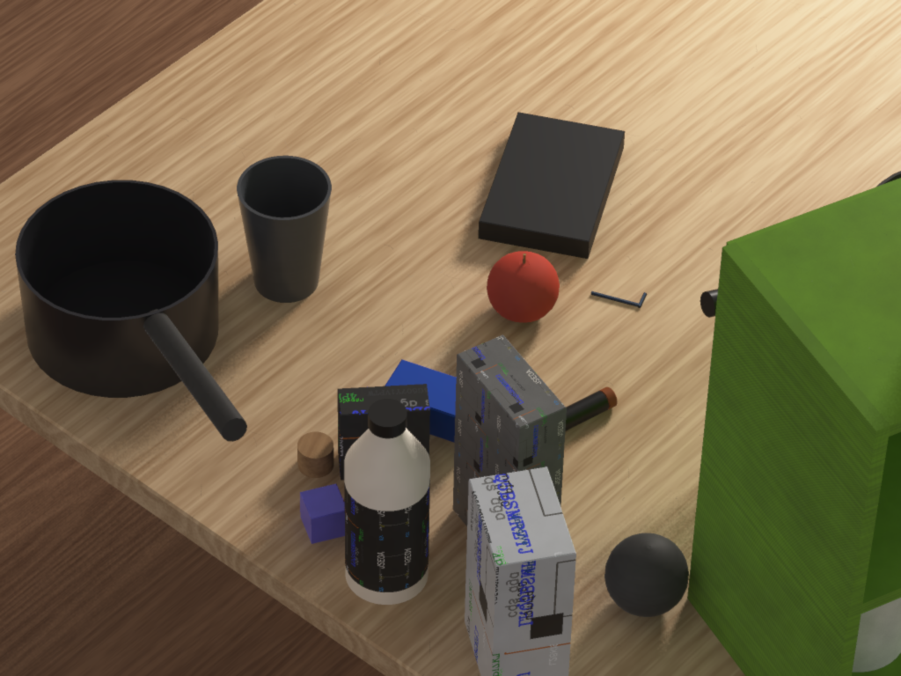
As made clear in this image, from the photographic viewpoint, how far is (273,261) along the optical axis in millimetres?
2977

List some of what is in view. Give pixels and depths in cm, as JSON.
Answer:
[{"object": "cylinder", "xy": [315, 454], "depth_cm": 286.2}, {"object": "cube", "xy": [323, 513], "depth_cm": 280.7}]

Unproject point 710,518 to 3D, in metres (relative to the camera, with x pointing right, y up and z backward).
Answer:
(0.201, -0.139, -2.696)

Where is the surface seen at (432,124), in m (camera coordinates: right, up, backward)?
(-0.016, 0.195, -3.184)

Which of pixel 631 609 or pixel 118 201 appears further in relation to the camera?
pixel 118 201

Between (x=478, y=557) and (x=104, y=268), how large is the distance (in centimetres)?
54.6

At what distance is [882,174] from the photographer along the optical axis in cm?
314.7

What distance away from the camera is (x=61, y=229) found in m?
2.993

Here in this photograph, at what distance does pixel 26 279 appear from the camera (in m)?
2.967

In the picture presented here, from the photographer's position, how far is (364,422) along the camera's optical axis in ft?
9.273

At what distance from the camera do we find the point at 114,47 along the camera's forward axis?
174.39 inches

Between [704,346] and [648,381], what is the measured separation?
0.065 meters

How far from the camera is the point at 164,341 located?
2.845 m

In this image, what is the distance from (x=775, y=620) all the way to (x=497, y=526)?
226mm

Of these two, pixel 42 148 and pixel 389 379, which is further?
pixel 42 148

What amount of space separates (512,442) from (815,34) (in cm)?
75.4

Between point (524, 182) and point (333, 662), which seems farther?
point (333, 662)

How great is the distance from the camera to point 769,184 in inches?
123.43
